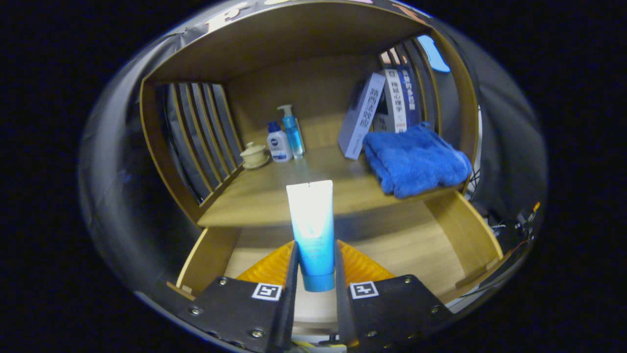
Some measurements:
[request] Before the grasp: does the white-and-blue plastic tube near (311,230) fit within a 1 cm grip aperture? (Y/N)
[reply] N
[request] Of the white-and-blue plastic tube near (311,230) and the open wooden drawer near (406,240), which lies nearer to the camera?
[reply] The white-and-blue plastic tube, I think.
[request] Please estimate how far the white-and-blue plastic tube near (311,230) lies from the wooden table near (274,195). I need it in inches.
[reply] About 8.2 in apart.
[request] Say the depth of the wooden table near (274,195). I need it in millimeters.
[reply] The depth is 312 mm.
